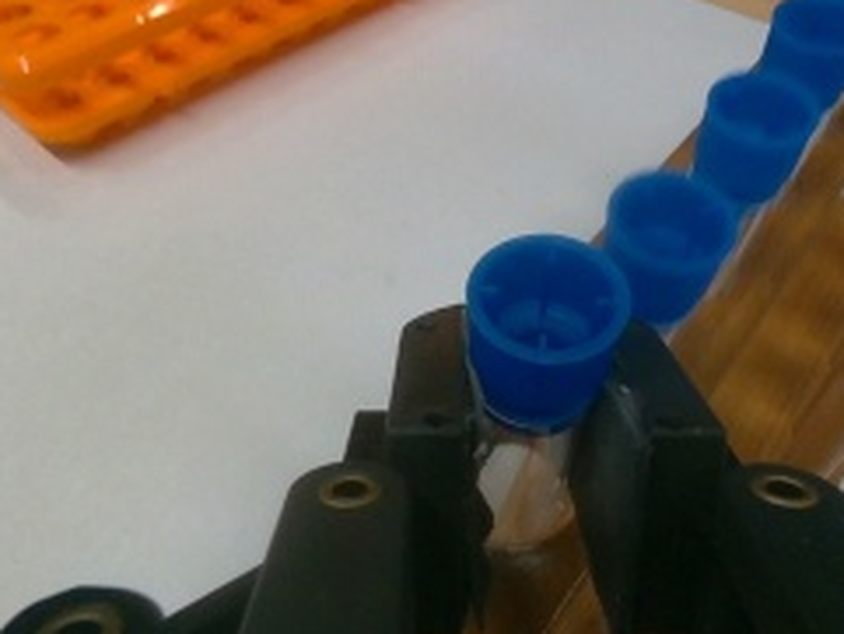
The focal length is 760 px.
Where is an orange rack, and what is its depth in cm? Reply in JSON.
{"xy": [96, 8], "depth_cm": 29.8}
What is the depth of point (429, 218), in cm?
28.3
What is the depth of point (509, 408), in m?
0.083
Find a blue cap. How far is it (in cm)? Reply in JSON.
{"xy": [548, 288], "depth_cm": 8.1}
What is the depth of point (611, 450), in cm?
8.0
